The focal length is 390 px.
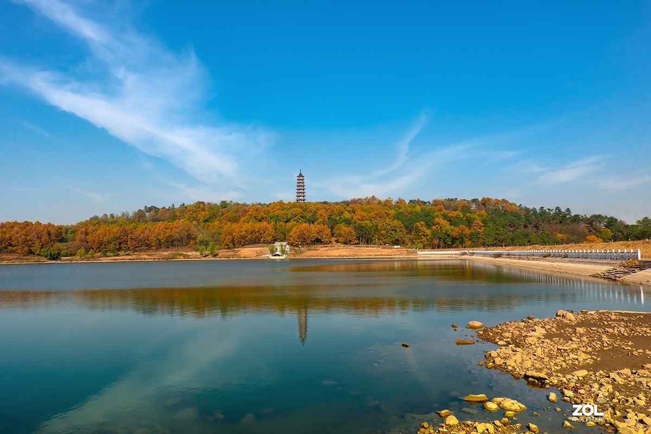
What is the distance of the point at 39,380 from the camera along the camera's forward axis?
14797 millimetres

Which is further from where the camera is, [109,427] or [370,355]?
[370,355]

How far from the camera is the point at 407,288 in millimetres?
39969

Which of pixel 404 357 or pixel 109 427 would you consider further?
pixel 404 357

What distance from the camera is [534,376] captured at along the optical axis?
12945mm

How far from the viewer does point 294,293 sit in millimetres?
38031

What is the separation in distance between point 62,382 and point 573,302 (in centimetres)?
3072

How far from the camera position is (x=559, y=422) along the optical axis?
32.7ft

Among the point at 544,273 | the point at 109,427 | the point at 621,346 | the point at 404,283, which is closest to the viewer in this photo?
the point at 109,427

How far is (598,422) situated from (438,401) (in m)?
3.93

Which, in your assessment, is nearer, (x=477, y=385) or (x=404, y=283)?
(x=477, y=385)

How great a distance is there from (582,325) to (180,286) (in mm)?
40986

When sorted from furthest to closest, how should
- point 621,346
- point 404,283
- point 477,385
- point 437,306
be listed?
point 404,283
point 437,306
point 621,346
point 477,385

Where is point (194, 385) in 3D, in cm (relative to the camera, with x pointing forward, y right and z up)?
(1370, -457, -590)

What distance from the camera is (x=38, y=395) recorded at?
13367 millimetres

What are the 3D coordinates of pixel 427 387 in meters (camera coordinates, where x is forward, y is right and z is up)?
(12.82, 3.34, -5.56)

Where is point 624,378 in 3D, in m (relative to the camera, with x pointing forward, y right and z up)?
(11.83, 9.01, -4.88)

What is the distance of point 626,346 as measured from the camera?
50.2 ft

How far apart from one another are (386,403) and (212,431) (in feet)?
16.3

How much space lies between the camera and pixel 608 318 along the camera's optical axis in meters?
20.7

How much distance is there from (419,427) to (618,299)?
26.9m

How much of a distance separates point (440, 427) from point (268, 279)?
45481 mm

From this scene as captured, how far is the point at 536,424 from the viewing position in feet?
32.3
